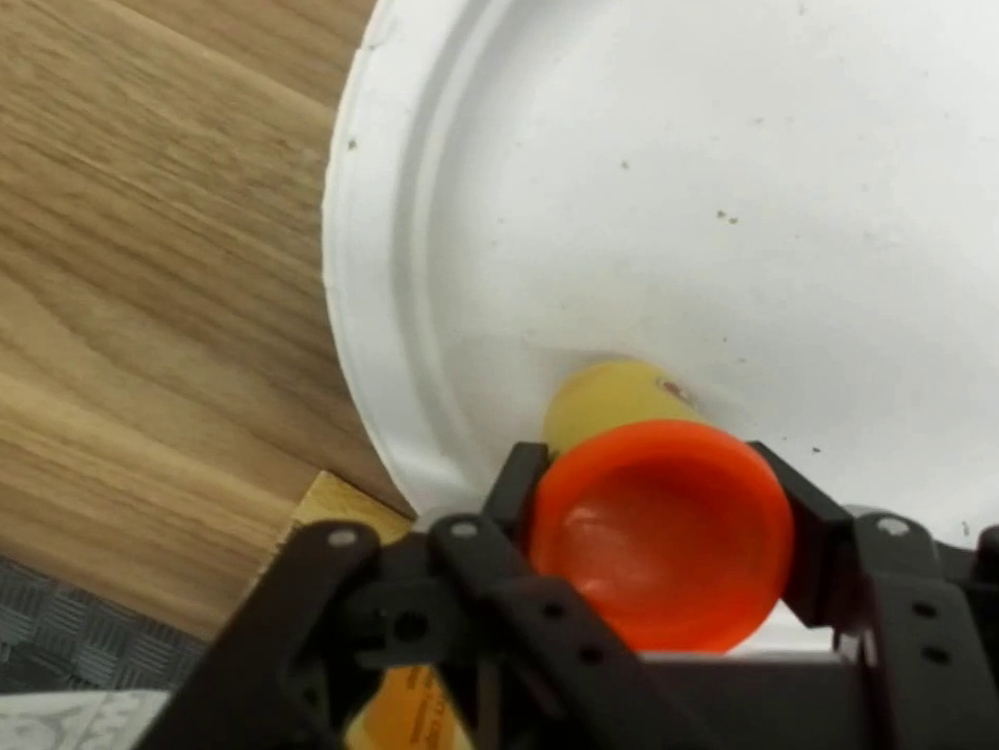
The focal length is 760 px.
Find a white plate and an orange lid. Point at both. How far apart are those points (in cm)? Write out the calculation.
White plate: at (808, 199), depth ≈ 16.9 cm
Orange lid: at (659, 506), depth ≈ 15.2 cm
Gap across the image ≈ 7.5 cm
Depth gap = 16.9 - 15.2 = 1.7 cm
Straight-line distance = √(gap across the image² + depth gap²) = √(7.5² + 1.7²) = 7.7 cm
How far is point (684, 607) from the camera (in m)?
0.151
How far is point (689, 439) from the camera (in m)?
0.143
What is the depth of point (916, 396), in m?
0.184
